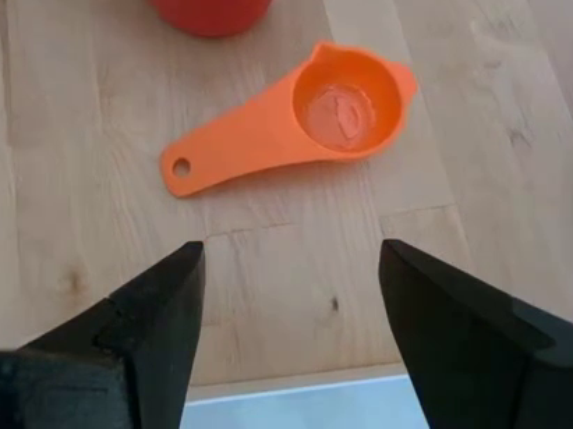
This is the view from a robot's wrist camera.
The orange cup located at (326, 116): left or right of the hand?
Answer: Right.
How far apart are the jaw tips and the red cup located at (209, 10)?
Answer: 6.5 in.
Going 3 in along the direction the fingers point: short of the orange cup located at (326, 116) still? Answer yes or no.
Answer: Yes.
